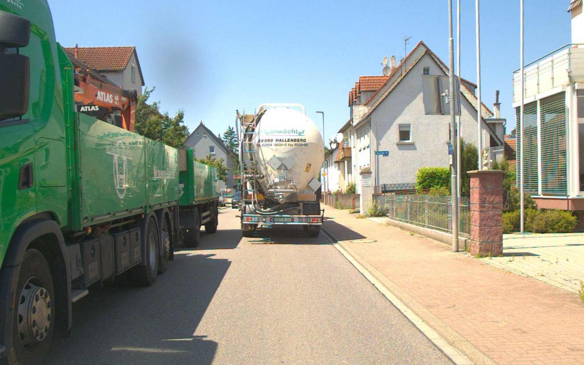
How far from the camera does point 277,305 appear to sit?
301 inches

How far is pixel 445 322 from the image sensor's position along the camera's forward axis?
6.61 meters

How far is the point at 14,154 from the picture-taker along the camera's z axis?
4332mm

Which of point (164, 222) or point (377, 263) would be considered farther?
point (377, 263)

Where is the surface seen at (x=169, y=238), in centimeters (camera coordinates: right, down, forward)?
(-235, 102, 1110)

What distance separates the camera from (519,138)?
22.4m

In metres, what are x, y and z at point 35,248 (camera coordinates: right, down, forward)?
(-2.08, 0.51, 4.70)

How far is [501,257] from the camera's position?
11.9 m

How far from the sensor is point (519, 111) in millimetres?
22364

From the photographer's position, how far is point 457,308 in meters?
7.37

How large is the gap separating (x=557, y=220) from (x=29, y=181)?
1681 centimetres

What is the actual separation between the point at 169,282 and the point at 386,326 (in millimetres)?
4306

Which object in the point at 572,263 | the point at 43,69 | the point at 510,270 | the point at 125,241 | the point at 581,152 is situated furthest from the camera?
the point at 581,152

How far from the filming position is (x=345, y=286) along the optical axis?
9.31m

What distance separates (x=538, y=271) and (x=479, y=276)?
1.10m

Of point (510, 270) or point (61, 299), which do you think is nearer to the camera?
point (61, 299)

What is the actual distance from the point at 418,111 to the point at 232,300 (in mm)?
39335

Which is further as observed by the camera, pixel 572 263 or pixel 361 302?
pixel 572 263

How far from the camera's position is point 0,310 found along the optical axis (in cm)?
402

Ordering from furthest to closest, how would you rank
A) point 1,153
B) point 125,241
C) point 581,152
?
point 581,152 > point 125,241 > point 1,153

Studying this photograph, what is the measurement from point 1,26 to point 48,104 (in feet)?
2.07

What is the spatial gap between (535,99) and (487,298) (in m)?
14.6

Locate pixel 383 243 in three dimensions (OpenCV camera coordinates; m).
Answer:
(2.43, 1.54, 15.48)
